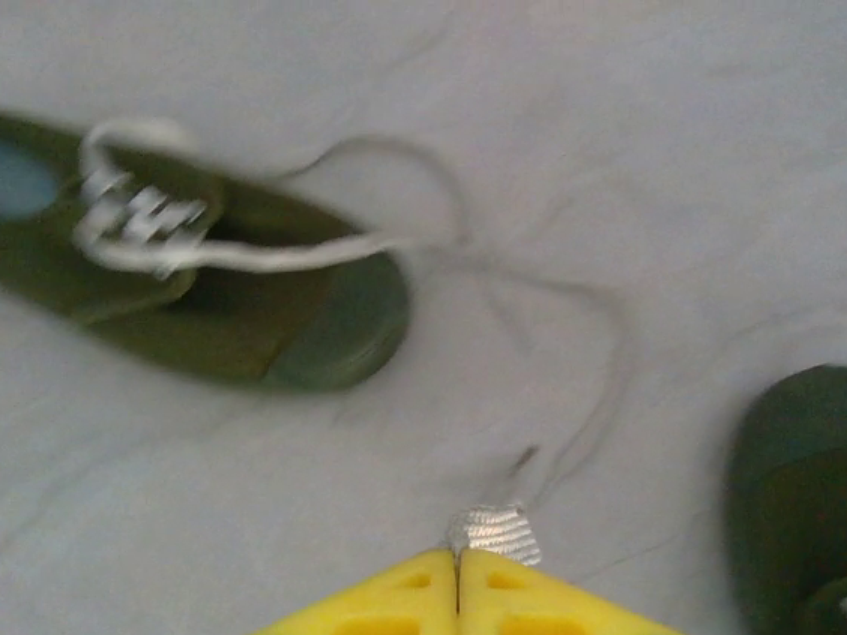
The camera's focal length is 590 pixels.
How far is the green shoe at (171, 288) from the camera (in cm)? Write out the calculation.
Physical size ≈ 9.1 cm
Edge pixels: (147, 360), (212, 170)
Size in the image = sqrt((212 - 147)^2 + (360 - 170)^2) = 201 px
Depth = focal length * physical size / size in the image = 590 * 9.1 / 201 = 26.7 cm
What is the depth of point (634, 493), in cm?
28.0
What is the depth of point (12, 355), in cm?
29.7
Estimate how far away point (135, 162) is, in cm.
26.1
